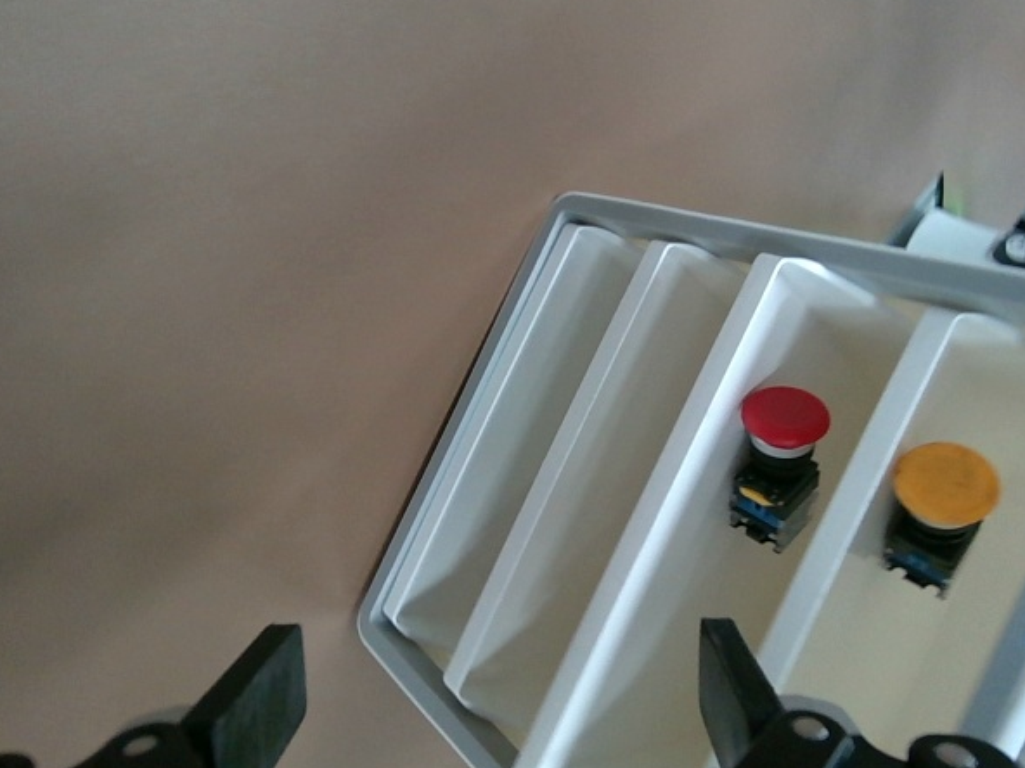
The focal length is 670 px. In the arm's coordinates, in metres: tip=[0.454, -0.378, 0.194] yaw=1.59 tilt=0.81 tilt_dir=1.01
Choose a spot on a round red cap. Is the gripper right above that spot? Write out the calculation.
Round red cap: pixel (786, 417)
Going straight down, the gripper lands at: (223, 368)
Offset right in the picture ≈ 0.184 m
Offset up in the picture ≈ -0.029 m
Picture right, in the arm's axes = (cos(yaw), sin(yaw)) = (cos(1.59), sin(1.59)) = (-0.019, 1.000)
Picture up, in the arm's axes = (-sin(yaw), cos(yaw)) = (-1.000, -0.019)
Move = offset right × picture right + offset up × picture up = 0.184 × (-0.019, 1.000) + (-0.029) × (-1.000, -0.019) = (0.026, 0.185) m
New position = tip + move = (0.454, -0.378) + (0.026, 0.185) = (0.480, -0.193) m
Distance to move = √(0.026² + 0.185²) = 0.187 m
Lined up (within 0.02 m)? 0.187 ≥ 0.02, so no
